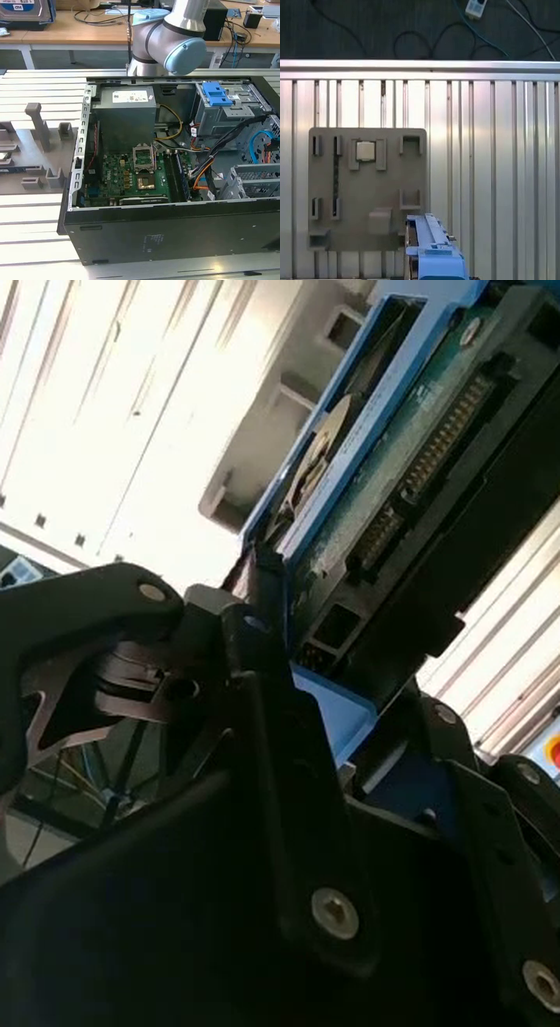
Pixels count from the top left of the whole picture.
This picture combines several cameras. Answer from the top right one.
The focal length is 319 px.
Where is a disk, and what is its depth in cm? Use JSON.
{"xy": [429, 249], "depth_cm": 13.7}
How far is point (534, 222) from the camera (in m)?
0.579
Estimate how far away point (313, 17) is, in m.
1.410
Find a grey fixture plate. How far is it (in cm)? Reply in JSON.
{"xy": [367, 188], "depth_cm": 56.2}
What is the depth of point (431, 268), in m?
0.122
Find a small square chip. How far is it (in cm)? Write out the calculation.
Pixel: (367, 152)
Endpoints: (365, 141), (365, 161)
Span in the image = 161 - 141 = 20 px
Real span ~ 3.5 cm
Depth = focal length * real span / span in the image = 319 * 3.5 / 20 = 55.8 cm
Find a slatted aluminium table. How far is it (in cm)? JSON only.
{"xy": [518, 174], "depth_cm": 58.0}
